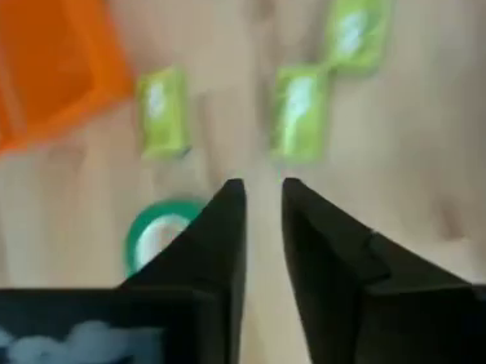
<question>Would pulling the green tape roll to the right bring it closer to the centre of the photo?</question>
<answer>yes</answer>
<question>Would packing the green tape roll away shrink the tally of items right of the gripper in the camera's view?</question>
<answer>no</answer>
